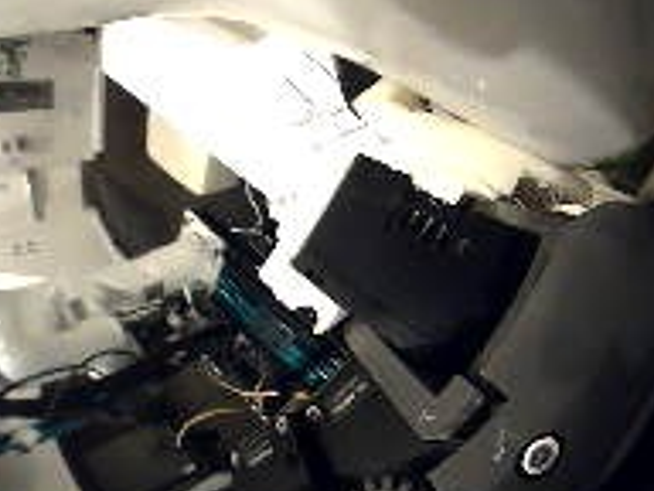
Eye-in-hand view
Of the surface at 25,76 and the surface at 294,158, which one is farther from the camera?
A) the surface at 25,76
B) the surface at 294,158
A
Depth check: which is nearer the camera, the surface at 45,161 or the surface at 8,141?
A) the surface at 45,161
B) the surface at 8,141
B
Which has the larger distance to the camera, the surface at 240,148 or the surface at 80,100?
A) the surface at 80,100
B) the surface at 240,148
A
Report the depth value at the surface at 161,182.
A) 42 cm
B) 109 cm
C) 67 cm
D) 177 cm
D
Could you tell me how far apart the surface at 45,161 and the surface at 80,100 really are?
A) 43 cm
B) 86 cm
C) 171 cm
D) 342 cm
B
